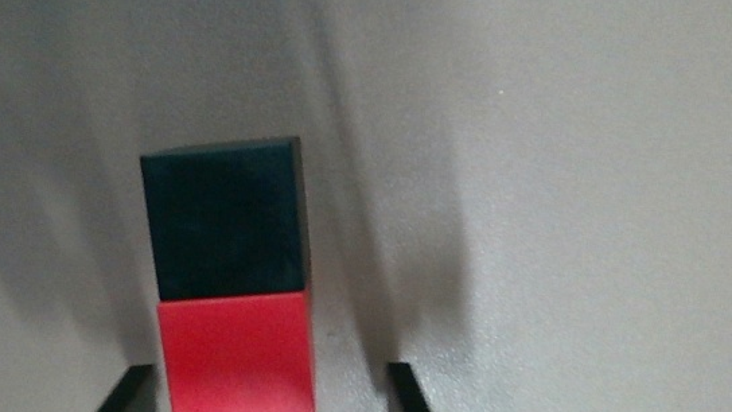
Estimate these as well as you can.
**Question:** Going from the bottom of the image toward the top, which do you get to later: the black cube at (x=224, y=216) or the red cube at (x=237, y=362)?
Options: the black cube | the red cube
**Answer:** the black cube

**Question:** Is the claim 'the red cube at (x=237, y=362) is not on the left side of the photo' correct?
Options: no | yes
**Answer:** no

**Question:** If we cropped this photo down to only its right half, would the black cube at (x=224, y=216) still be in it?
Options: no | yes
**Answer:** no

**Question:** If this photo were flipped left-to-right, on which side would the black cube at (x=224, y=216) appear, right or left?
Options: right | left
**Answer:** right

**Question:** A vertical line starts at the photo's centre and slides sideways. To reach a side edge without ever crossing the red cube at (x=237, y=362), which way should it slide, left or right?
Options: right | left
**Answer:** right

